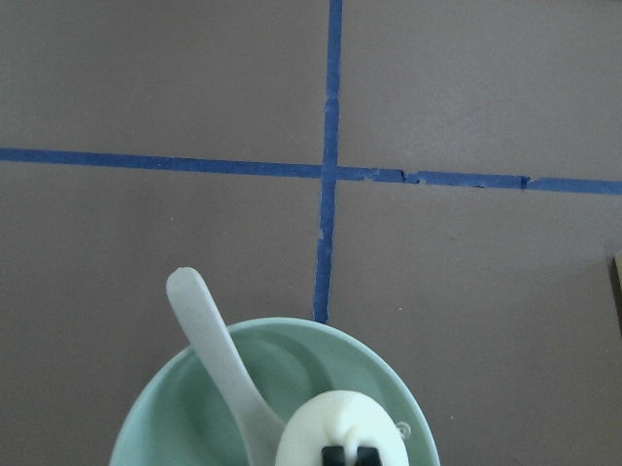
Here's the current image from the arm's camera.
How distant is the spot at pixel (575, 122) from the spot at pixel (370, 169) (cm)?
14.8 cm
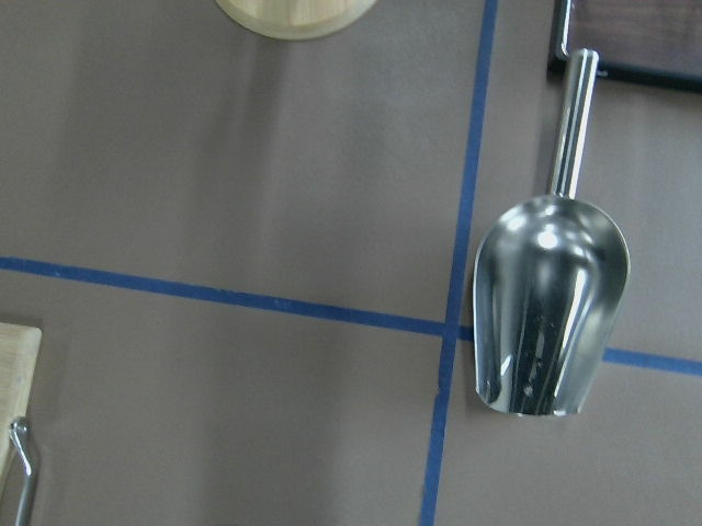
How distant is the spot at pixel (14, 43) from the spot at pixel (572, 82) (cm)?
41.5 cm
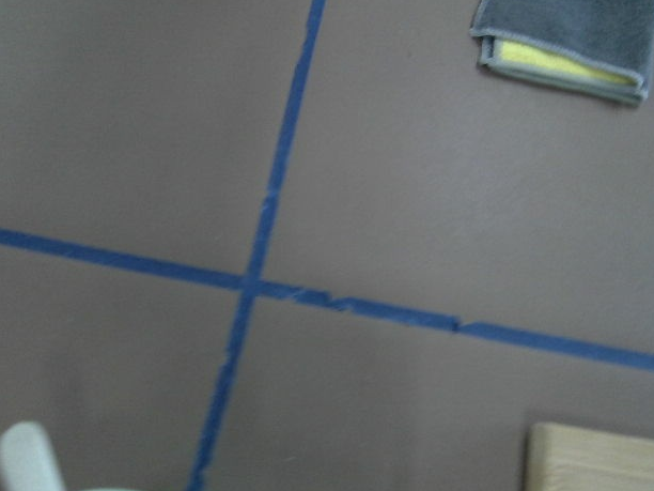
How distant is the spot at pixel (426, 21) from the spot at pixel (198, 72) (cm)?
17.2 cm
